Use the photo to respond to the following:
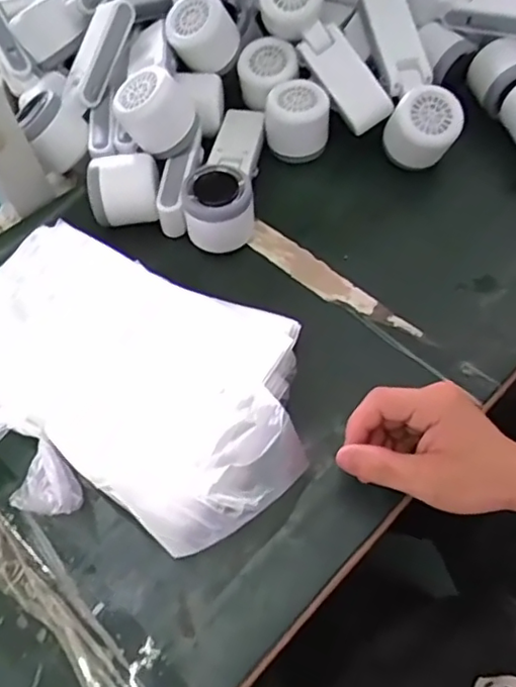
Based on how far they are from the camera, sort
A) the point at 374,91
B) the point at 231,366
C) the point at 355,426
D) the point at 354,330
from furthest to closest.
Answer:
the point at 374,91
the point at 354,330
the point at 231,366
the point at 355,426

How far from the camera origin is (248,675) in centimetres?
38.9

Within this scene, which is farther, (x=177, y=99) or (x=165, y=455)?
(x=177, y=99)

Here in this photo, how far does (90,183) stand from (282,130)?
0.18 m

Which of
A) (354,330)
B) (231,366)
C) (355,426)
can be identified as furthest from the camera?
(354,330)

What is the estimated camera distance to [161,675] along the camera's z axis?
0.38 metres

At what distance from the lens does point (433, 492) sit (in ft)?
1.26

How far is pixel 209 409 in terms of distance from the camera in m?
0.43

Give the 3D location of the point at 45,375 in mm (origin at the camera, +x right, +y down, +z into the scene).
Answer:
(-153, 23, 449)

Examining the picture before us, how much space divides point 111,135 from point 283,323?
9.57 inches

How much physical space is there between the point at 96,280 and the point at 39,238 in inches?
2.35

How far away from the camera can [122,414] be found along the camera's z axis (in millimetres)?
430

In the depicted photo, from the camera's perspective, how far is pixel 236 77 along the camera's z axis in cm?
60.5

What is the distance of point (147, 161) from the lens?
1.768ft

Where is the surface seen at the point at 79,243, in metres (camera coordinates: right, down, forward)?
(-0.142, -0.079, 0.497)

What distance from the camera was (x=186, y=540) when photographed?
1.146 ft

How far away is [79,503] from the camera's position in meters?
0.43

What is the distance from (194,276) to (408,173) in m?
0.22

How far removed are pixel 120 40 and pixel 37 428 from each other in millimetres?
385

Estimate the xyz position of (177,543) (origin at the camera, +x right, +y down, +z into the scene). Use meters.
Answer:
(-0.044, 0.110, 0.345)

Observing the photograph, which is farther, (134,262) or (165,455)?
(134,262)

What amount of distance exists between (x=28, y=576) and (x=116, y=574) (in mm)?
60

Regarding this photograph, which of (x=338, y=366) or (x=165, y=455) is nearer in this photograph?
(x=165, y=455)
